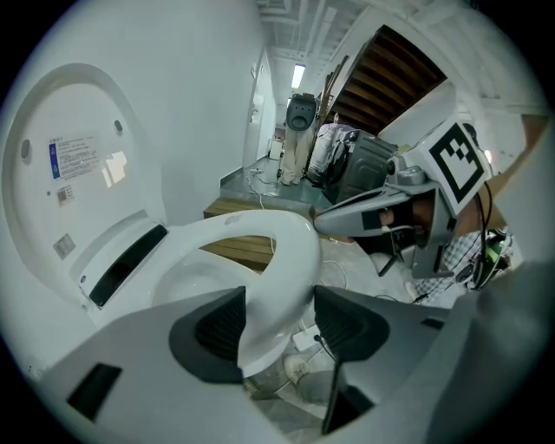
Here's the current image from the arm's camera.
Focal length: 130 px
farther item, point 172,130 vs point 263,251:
point 263,251
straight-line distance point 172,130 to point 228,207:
780 millimetres
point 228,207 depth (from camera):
1175 millimetres
